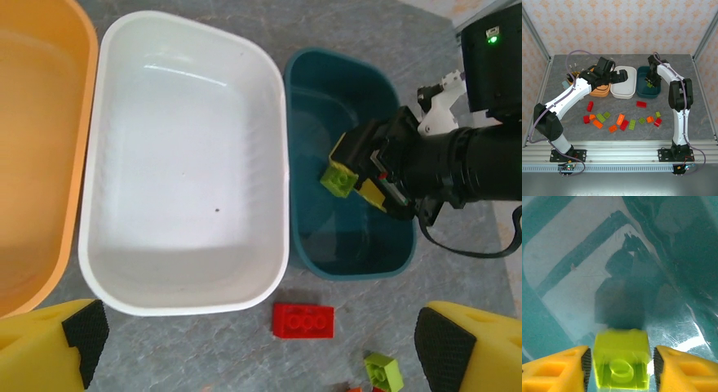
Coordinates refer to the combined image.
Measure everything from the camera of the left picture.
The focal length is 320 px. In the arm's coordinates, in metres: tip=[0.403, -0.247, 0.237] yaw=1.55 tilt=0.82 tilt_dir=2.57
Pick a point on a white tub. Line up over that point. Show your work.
White tub: pixel (179, 180)
Spot straight below the gripper: (143, 285)
Offset right in the image ≈ 0.029 m
Offset up in the image ≈ 0.100 m
Image right, in the arm's axes = (cos(yaw), sin(yaw)) = (cos(1.55), sin(1.55)) = (0.021, 1.000)
Image up, in the arm's axes = (-sin(yaw), cos(yaw)) = (-1.000, 0.021)
Move = offset right × image right + offset up × image up = 0.029 × (0.021, 1.000) + 0.100 × (-1.000, 0.021) = (-0.099, 0.031) m
Target = tip + move = (0.403, -0.247) + (-0.099, 0.031) = (0.304, -0.216) m
Length of the move = √((-0.099)² + 0.031²) = 0.104 m
Lined up to begin with (within 0.02 m)? 0.104 ≥ 0.02, so no
